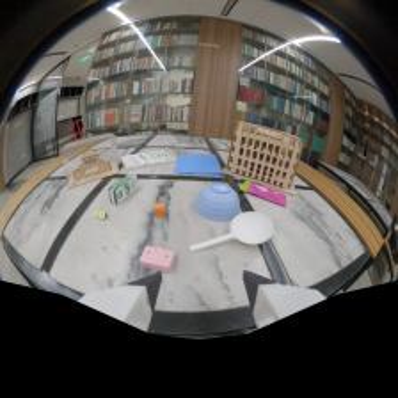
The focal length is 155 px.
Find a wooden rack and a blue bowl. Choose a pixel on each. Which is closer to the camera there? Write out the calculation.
Wooden rack: at (263, 157), depth ~ 66.8 cm
Blue bowl: at (217, 201), depth ~ 44.2 cm
Depths: 44.2 < 66.8
Closer: blue bowl
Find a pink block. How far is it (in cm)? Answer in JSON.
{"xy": [158, 258], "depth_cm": 29.5}
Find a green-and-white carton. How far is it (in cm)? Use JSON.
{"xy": [121, 189], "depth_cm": 46.9}
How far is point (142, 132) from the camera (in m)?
2.219
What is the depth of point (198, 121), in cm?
211.6
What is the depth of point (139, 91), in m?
1.754
